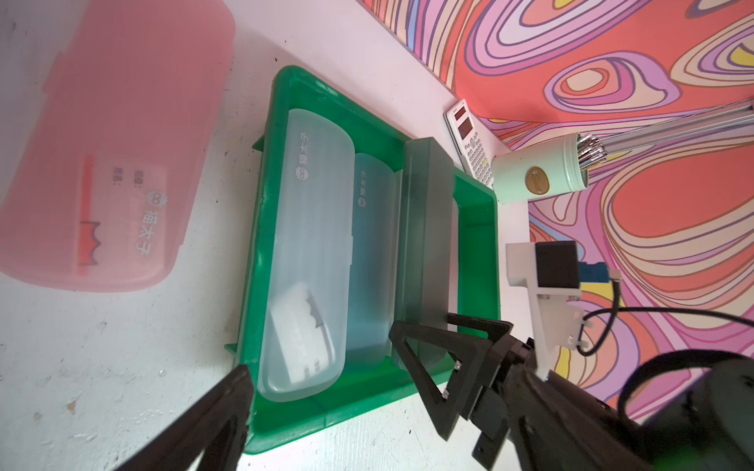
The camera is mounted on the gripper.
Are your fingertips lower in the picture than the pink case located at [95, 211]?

Yes.

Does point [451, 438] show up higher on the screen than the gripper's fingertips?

No.

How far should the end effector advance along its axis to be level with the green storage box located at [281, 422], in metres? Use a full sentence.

Depth-wise, along the approach, the green storage box located at [281, 422] lies in front of the fingers by 0.038 metres.

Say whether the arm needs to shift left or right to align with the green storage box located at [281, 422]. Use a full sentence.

The side of the gripper that the green storage box located at [281, 422] is on is the left.

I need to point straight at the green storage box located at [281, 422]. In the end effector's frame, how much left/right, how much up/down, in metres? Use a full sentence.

To line the gripper up with the green storage box located at [281, 422] in its own frame, it should move 0.063 metres to the left and 0.094 metres down.

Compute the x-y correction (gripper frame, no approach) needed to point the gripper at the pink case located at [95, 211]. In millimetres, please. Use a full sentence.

The alignment correction needed for the pink case located at [95, 211] in the gripper frame is 161 millimetres to the left and 29 millimetres up.

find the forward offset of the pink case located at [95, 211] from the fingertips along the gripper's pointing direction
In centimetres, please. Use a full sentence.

The forward distance from the fingertips along the tool axis to the pink case located at [95, 211] is 7.7 centimetres.

